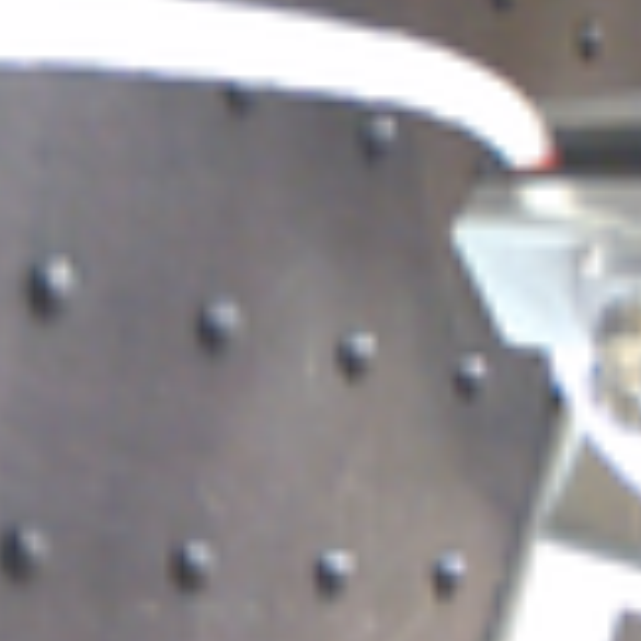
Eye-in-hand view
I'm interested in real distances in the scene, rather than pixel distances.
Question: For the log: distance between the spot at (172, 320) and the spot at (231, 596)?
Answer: 31 mm

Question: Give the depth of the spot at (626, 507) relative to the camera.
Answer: 170 mm

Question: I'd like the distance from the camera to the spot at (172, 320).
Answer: 136 mm

